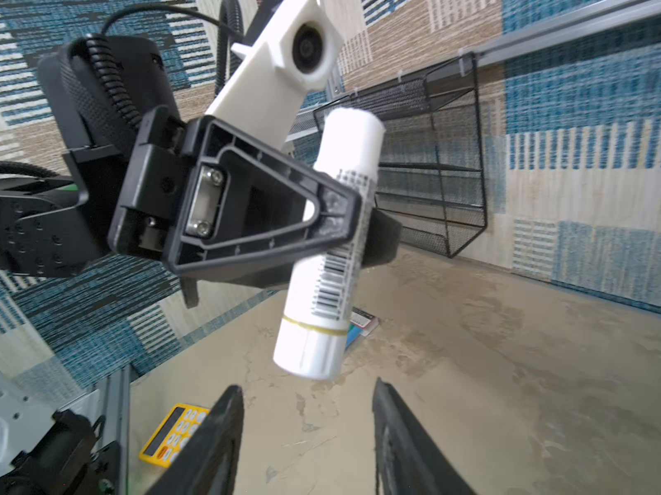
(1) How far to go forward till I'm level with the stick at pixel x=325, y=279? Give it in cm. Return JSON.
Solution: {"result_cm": 1.8}
